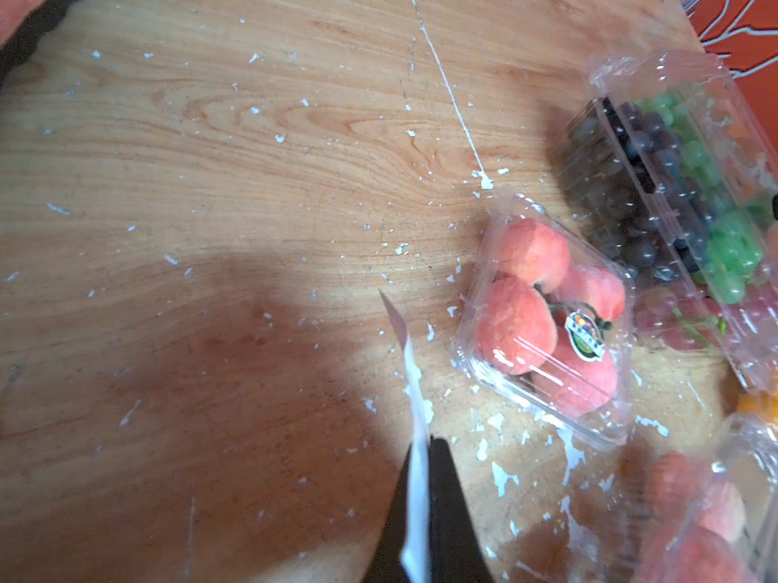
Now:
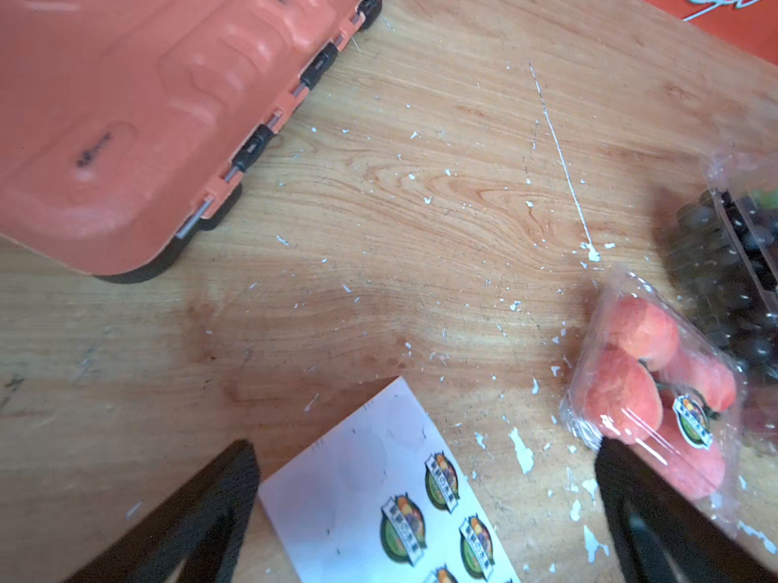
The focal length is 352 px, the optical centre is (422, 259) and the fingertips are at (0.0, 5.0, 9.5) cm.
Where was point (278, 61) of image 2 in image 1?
out of view
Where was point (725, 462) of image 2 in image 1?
[618, 368]
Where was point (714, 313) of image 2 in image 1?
[605, 225]
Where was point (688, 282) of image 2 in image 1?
[580, 198]
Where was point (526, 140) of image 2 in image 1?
[403, 60]
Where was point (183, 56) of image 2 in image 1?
out of view
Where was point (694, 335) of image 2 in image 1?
[584, 249]
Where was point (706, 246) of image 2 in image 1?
[593, 158]
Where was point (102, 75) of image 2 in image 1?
out of view
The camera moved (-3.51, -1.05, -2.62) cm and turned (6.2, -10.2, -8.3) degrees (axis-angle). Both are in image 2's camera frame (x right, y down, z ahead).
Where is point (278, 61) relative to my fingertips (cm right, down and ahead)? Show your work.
In image 1: out of view, so can't triangulate
Depth by eye ≈ 15.0 cm
Right of the camera ≈ -6.2 cm
Down from the camera ≈ -7.9 cm
Offset = (right, down, depth) − fingertips = (-6.2, -7.9, 15.0) − (0.0, 5.0, 9.5) = (-6.2, -12.9, 5.5) cm
Between the fingers? no
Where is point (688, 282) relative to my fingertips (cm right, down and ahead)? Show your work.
In image 1: (580, 198)
Lens distortion: small, but non-square pixels can throw off triangulation
Depth by eye ≈ 26.3 cm
Right of the camera = (x − centre x) × depth ÷ focal length = (688 − 422) × 26.3 ÷ 352 = 19.9 cm
Down from the camera = (y − centre y) × depth ÷ focal length = (282 − 259) × 26.3 ÷ 352 = 1.7 cm
Offset = (right, down, depth) − fingertips = (19.9, 1.7, 26.3) − (0.0, 5.0, 9.5) = (19.9, -3.3, 16.8) cm
Between the fingers? no
